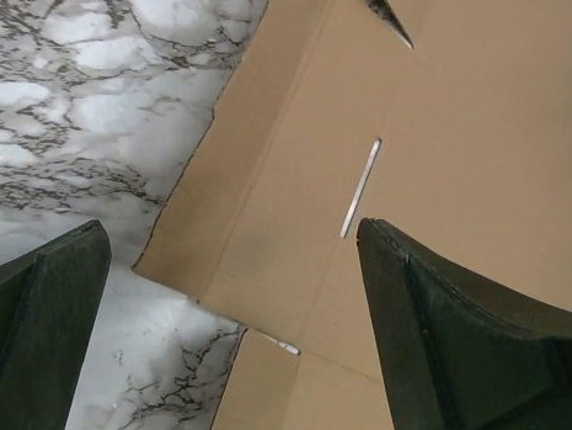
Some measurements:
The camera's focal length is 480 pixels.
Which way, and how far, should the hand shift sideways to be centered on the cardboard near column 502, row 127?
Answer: Around 174 mm to the right.
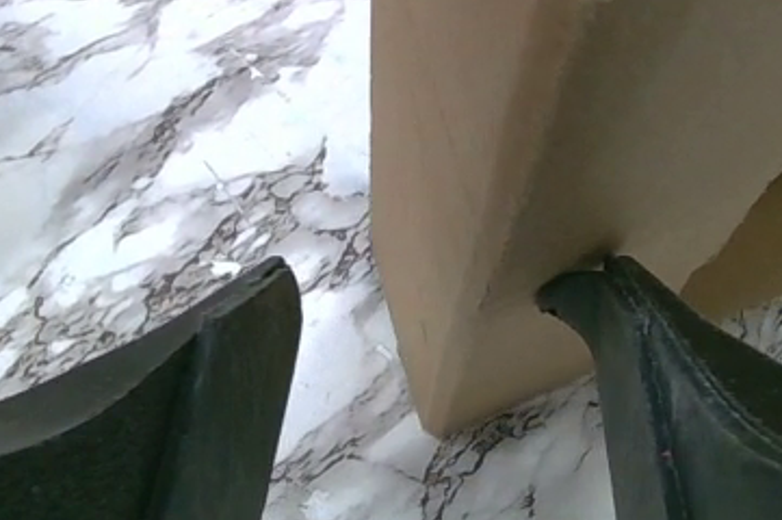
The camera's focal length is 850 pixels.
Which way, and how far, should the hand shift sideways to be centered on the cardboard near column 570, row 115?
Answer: Around 17 mm to the right.
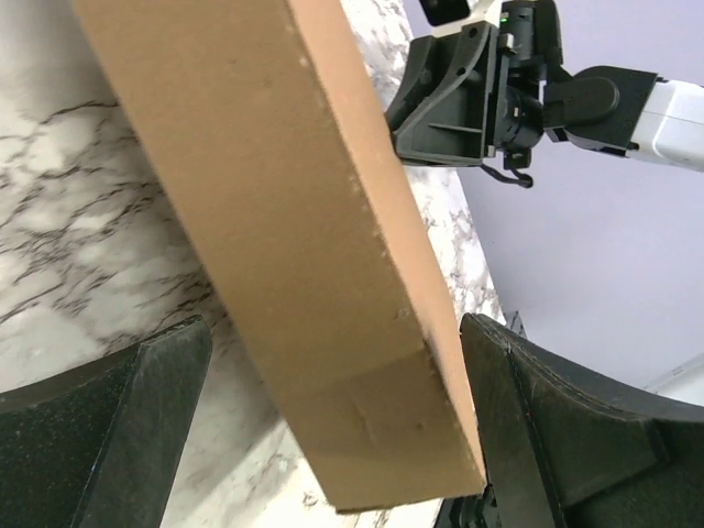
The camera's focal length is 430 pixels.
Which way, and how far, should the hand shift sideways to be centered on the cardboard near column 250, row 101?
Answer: Around 23 mm to the left.
